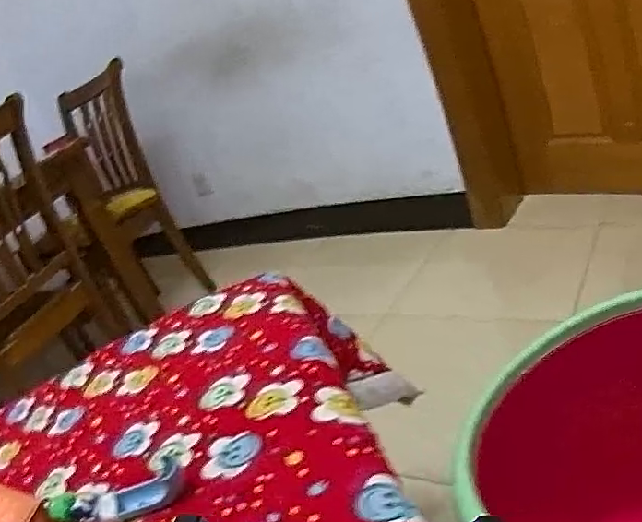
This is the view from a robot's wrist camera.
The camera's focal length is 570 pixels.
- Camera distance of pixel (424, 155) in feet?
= 5.7
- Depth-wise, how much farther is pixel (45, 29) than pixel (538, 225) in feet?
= 2.1
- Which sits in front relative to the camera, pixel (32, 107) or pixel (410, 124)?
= pixel (410, 124)
